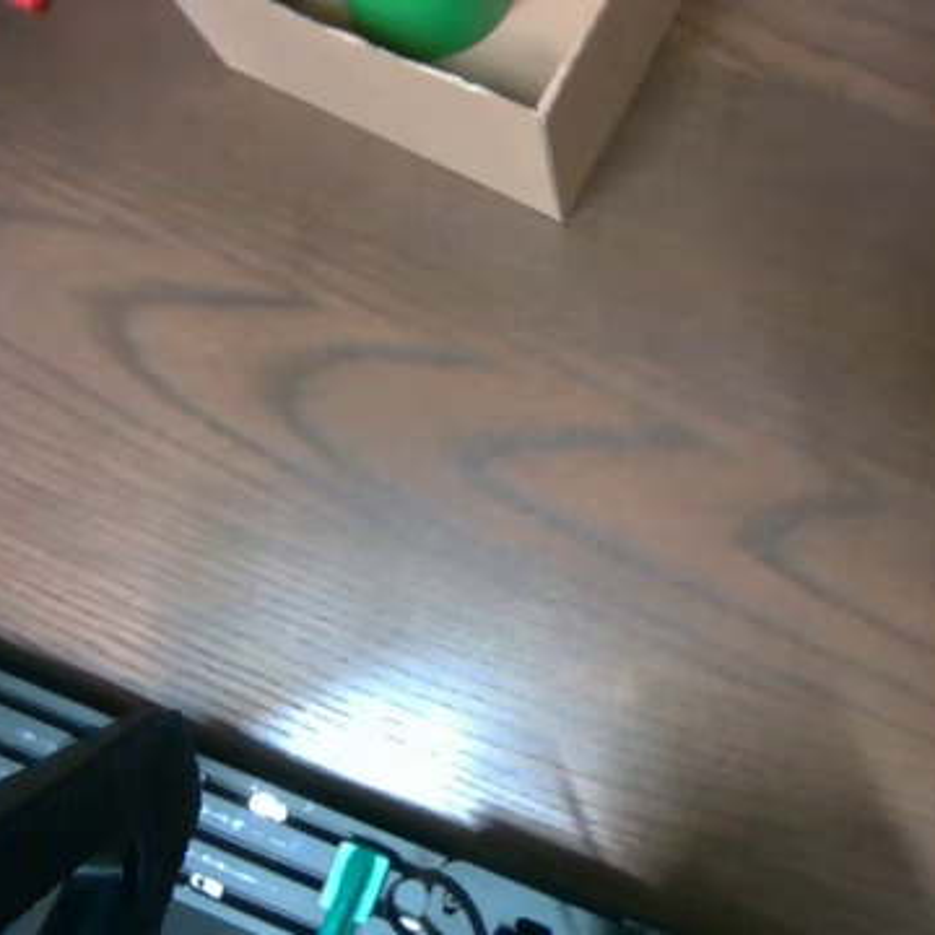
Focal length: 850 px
> Shift needed to aim at the box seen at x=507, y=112, excluding any forward motion? Reply in plain English.
Correction is 3.2cm to the left and 6.0cm up.
> How far ahead of the fingertips is the box, measured along the gripper's pointing direction? Reply in plain English.
About 26.8cm along the axis.
